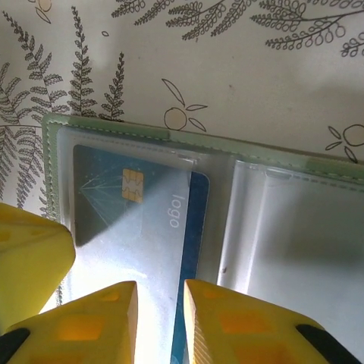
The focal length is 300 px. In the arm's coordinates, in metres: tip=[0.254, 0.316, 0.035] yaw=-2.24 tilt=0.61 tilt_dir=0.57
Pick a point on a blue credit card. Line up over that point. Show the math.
Blue credit card: pixel (133, 220)
Going straight down, the gripper lands at: (182, 273)
Offset right in the image ≈ -0.021 m
Offset up in the image ≈ 0.017 m
Image right, in the arm's axes = (cos(yaw), sin(yaw)) = (cos(-2.24), sin(-2.24)) = (-0.620, -0.784)
Image up, in the arm's axes = (-sin(yaw), cos(yaw)) = (0.784, -0.620)
Move = offset right × image right + offset up × image up = -0.021 × (-0.620, -0.784) + 0.017 × (0.784, -0.620) = (0.026, 0.006) m
Goal = tip + move = (0.254, 0.316) + (0.026, 0.006) = (0.280, 0.322) m
Length of the move = √(0.026² + 0.006²) = 0.027 m
Lined up to begin with (within 0.02 m)? 0.027 ≥ 0.02, so no
